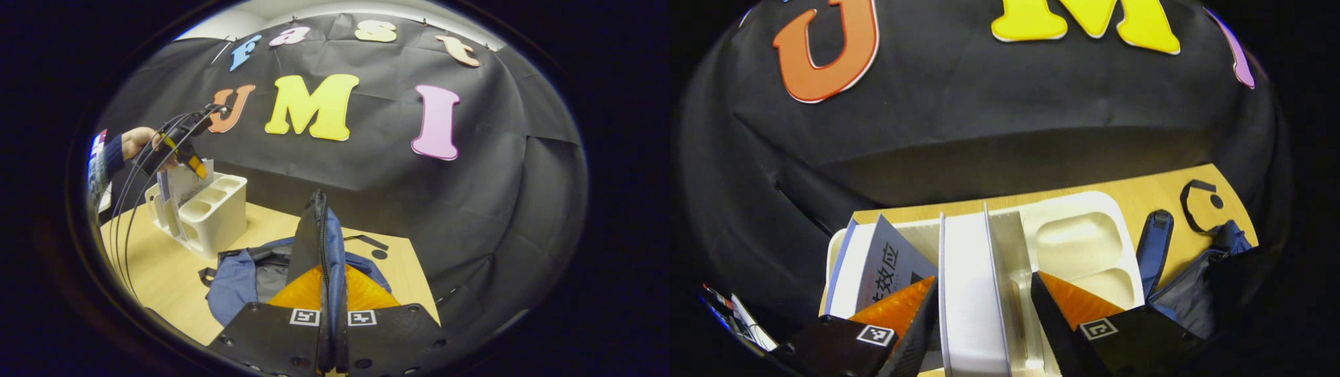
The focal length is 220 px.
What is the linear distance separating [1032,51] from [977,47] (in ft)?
0.267

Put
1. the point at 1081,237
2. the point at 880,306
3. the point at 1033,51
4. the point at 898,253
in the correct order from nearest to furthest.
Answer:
the point at 880,306 → the point at 898,253 → the point at 1081,237 → the point at 1033,51

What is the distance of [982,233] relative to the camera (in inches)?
5.29

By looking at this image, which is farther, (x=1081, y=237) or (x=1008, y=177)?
(x=1008, y=177)

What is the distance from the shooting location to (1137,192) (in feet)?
1.353

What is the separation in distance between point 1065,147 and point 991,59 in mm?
209

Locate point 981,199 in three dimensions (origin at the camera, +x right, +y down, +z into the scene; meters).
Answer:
(-0.052, 0.027, 0.459)

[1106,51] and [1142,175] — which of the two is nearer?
[1106,51]

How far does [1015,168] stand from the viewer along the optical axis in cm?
39.4

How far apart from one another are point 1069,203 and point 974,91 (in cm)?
23.1

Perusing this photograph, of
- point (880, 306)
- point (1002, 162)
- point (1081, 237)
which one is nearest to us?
point (880, 306)

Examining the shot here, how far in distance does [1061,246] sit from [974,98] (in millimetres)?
263

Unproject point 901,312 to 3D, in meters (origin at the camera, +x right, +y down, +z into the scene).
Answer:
(-0.052, 0.074, 0.082)

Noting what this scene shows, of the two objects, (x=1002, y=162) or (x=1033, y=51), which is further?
(x=1002, y=162)

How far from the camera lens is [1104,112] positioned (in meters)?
0.305

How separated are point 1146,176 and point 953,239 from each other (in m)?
0.502

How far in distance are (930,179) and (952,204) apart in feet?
0.281

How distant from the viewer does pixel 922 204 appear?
468mm

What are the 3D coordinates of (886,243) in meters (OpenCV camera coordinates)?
(-0.090, 0.049, 0.137)

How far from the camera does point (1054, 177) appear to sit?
1.372ft

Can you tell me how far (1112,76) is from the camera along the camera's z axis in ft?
0.847

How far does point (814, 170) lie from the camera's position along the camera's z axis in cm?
34.5

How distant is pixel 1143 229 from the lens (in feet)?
1.115
